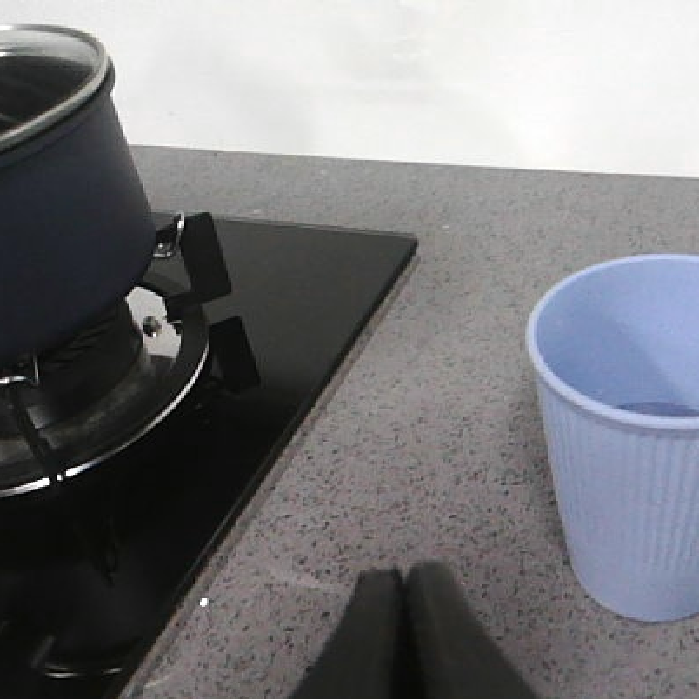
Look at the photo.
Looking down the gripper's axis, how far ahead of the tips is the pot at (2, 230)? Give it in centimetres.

22 centimetres forward.

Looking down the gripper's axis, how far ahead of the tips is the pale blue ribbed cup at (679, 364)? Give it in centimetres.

18 centimetres forward.

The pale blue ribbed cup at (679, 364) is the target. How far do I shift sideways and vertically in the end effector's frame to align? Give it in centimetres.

9 centimetres right and 2 centimetres down.

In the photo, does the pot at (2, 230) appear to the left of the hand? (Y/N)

Y.

